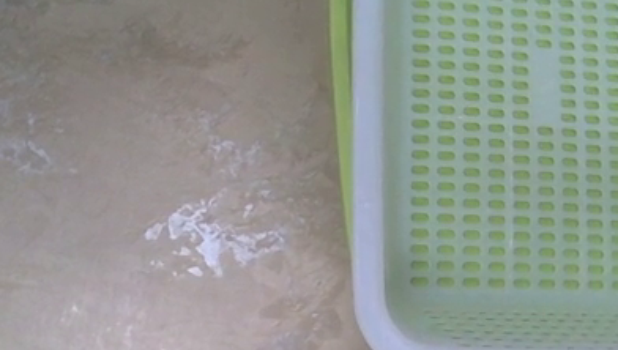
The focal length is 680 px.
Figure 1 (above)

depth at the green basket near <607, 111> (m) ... 0.42
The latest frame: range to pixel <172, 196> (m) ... 0.40
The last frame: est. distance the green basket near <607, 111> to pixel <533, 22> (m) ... 0.07
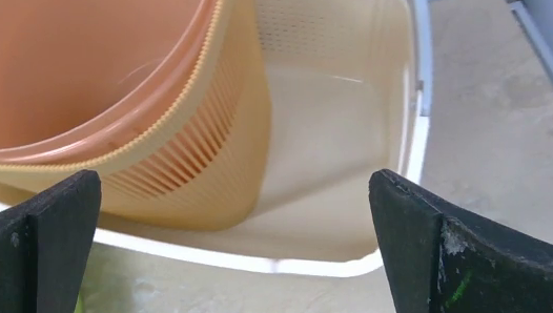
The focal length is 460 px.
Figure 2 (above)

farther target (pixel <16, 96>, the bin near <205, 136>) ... pixel <16, 96>
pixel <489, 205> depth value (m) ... 0.49
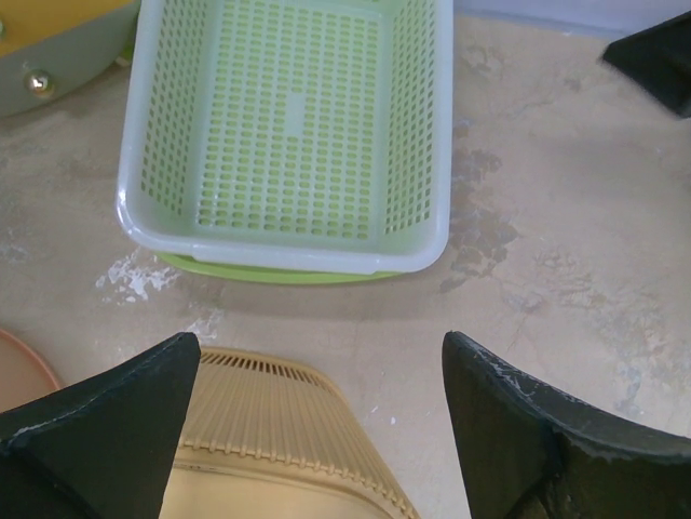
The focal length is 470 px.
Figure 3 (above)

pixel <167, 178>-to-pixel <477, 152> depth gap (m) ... 0.12
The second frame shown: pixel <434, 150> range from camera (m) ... 0.52
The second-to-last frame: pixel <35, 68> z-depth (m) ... 0.40
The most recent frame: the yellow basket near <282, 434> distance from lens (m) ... 0.19
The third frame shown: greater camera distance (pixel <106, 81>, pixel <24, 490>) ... pixel <106, 81>
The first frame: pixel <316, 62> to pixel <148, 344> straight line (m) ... 0.19
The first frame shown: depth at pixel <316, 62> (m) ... 0.43
